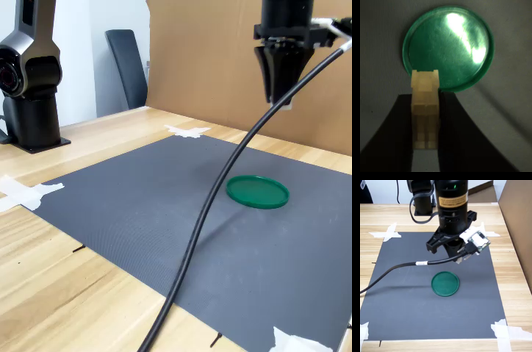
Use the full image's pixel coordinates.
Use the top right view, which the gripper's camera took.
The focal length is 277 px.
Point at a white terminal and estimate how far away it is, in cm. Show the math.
Pixel: (424, 110)
Edges: (411, 109), (439, 109)
Apparent size = 439 − 411 = 28 px
Actual size ≈ 1.0 cm
Distance from the camera = focal length × actual size ÷ apparent size = 277 × 1.0 ÷ 28 = 9.9 cm
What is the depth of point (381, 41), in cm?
29.1
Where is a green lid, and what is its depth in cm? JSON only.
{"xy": [448, 47], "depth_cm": 30.0}
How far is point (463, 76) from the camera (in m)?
0.312
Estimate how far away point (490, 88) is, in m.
0.320
